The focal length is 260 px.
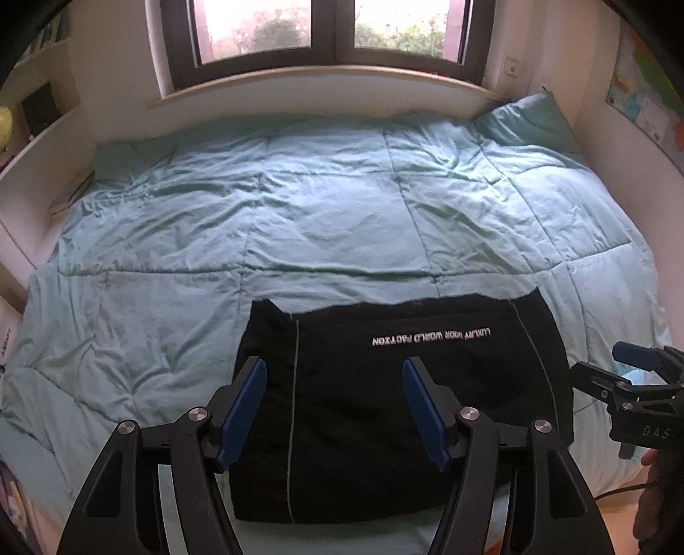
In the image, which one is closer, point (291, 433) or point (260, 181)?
point (291, 433)

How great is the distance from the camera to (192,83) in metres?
0.636

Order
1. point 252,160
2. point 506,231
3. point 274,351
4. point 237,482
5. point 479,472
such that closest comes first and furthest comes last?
point 479,472
point 237,482
point 274,351
point 506,231
point 252,160

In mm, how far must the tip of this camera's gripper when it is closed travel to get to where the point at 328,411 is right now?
203

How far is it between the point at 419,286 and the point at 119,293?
2.078ft

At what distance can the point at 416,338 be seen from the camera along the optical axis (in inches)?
12.93

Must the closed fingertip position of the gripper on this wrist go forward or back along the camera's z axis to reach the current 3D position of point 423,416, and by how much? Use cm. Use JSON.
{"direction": "back", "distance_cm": 4.4}

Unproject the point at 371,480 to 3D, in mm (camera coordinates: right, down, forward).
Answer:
(38, 216, 237)

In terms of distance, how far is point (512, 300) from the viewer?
0.383 metres

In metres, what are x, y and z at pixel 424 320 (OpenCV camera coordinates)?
(0.120, 0.044, 0.348)

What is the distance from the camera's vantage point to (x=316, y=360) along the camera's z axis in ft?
1.113

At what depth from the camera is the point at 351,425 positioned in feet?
0.930

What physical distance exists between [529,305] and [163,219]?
0.806 metres

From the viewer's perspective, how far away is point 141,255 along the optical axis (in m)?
0.488

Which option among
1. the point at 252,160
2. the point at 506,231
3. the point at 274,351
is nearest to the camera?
the point at 274,351

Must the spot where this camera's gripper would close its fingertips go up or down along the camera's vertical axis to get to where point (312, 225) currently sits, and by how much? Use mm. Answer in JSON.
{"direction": "up", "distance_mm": 167}

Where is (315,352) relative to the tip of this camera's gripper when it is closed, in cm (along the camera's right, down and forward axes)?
(-2.9, 5.1, 21.6)

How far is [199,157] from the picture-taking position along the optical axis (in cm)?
66.0

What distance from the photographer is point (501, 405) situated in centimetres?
28.1

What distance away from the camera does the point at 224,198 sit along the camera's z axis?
57.5 cm

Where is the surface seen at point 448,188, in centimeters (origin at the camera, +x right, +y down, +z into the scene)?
(29.4, -26.5, 62.0)

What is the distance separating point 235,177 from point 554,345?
0.788 metres

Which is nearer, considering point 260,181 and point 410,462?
point 410,462

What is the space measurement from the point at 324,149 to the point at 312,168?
101mm

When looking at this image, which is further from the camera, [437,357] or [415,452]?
[437,357]

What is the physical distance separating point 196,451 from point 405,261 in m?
0.492

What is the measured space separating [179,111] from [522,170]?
1.147 m
